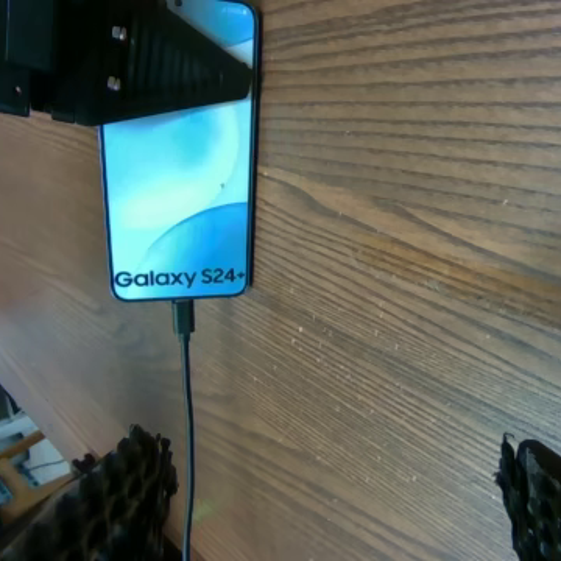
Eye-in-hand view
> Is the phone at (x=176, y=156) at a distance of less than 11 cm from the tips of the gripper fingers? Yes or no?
No.
